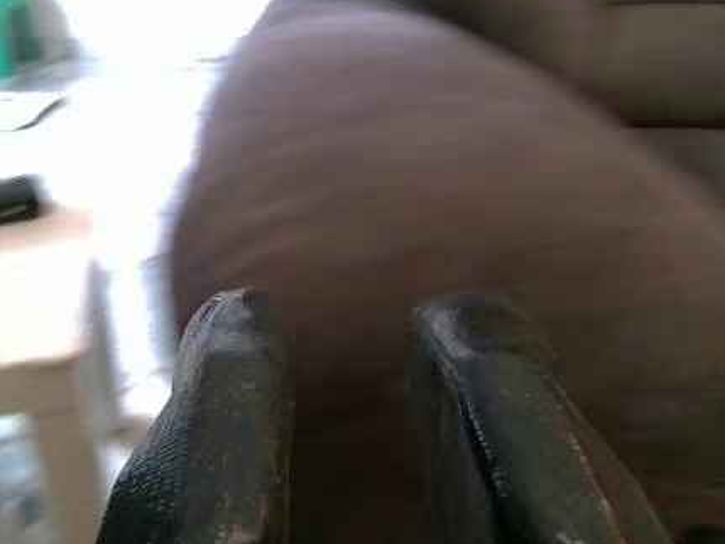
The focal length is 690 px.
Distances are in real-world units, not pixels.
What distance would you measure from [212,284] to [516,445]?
0.516ft

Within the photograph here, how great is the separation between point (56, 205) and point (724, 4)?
783 millimetres

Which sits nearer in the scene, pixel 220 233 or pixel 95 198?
pixel 220 233

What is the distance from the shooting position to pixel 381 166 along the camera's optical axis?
0.730 feet

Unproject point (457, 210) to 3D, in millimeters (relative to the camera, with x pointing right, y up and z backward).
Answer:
(28, 19, -212)

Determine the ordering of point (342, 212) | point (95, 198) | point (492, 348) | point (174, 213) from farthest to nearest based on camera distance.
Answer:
point (95, 198)
point (174, 213)
point (342, 212)
point (492, 348)

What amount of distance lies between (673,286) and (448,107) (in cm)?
10.5

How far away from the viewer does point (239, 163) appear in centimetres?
24.1

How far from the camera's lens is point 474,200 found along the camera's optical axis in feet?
0.71

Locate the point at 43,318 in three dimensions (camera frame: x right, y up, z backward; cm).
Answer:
(-24.6, -3.6, -50.5)

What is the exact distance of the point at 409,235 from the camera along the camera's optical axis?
205 millimetres

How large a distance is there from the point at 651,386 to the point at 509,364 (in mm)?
157

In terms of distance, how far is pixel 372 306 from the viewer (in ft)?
0.65

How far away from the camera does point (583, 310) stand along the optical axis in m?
0.21

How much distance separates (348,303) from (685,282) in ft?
0.35

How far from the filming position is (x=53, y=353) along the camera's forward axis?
1.533 feet

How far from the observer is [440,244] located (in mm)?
205

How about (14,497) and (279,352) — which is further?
(14,497)

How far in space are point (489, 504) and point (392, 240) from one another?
0.478 feet

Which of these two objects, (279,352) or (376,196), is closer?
(279,352)

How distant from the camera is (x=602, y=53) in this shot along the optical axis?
2.642ft

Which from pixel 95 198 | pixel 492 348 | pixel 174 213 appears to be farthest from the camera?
pixel 95 198

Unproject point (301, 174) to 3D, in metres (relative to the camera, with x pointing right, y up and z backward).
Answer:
(-0.020, 0.032, -0.223)
